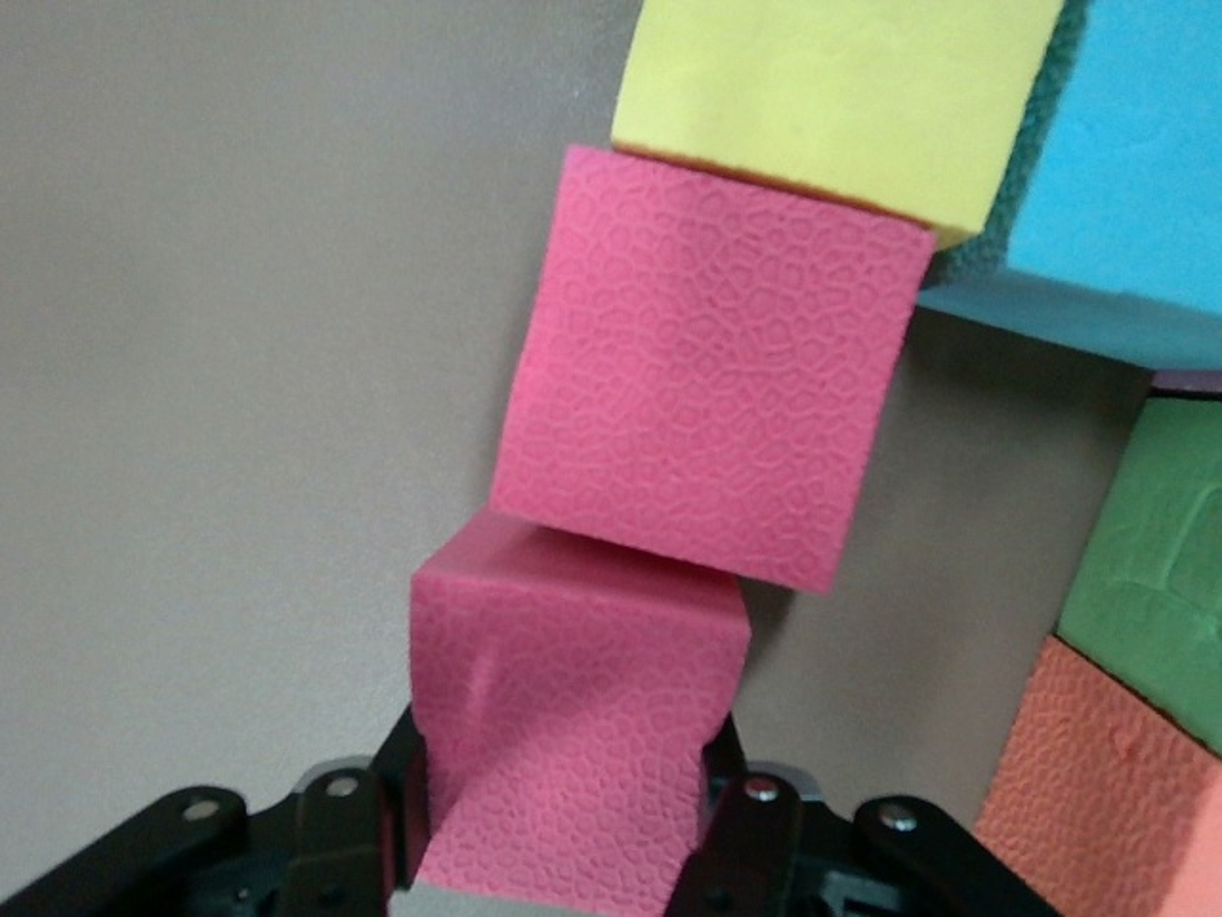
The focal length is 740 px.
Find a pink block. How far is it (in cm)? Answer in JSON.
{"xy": [579, 660], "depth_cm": 12.6}
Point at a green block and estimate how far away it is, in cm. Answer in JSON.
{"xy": [1142, 606], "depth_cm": 15.1}
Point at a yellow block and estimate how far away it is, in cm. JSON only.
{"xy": [875, 104], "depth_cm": 10.7}
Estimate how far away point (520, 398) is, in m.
0.119
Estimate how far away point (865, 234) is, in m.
0.111
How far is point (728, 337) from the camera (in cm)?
11.5
